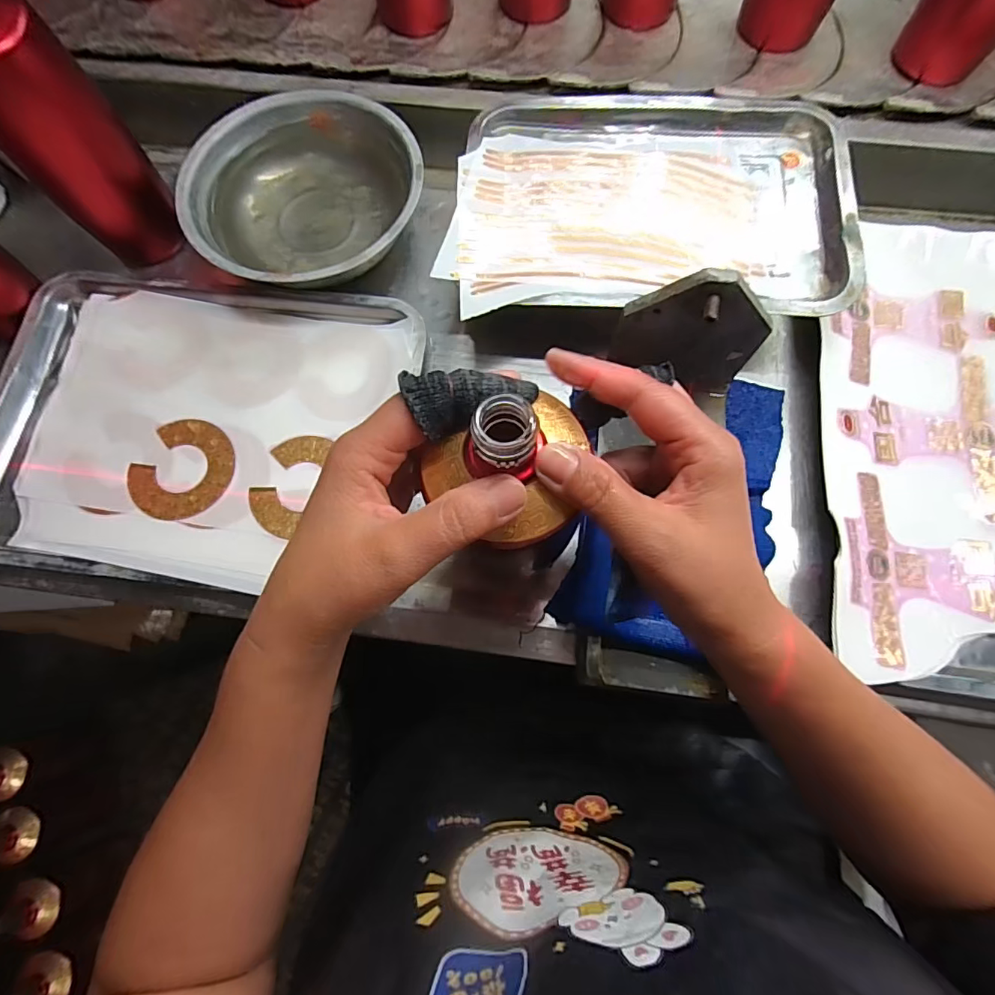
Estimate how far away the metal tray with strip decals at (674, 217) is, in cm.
39.9
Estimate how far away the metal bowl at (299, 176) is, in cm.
43.1
